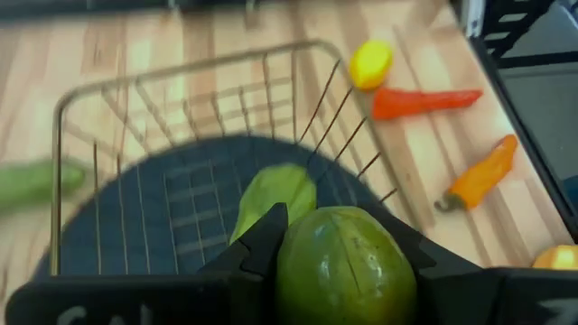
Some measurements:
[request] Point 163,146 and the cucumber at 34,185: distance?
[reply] 12.4 cm
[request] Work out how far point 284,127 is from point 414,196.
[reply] 16.9 cm
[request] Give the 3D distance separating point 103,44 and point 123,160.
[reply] 19.0 cm
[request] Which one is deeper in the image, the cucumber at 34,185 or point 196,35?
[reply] point 196,35
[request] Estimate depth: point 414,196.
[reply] 32.4 cm
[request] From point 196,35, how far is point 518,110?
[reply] 44.5 cm
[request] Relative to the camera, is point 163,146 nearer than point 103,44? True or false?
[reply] true
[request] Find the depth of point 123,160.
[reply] 33.3 cm
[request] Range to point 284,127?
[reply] 35.5 cm
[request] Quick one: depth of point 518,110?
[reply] 37.6 cm
